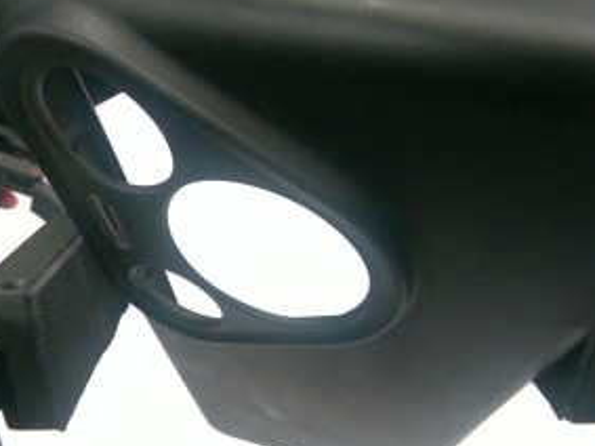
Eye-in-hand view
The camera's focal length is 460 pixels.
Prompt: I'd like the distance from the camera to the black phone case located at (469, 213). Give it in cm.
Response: Roughly 5.8 cm.

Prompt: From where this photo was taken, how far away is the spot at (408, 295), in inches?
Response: 2.8 in or so.

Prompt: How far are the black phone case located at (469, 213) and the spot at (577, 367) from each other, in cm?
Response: Roughly 4.0 cm.

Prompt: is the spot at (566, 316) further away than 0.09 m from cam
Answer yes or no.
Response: No.

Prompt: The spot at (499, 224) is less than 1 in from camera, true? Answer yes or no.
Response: No.

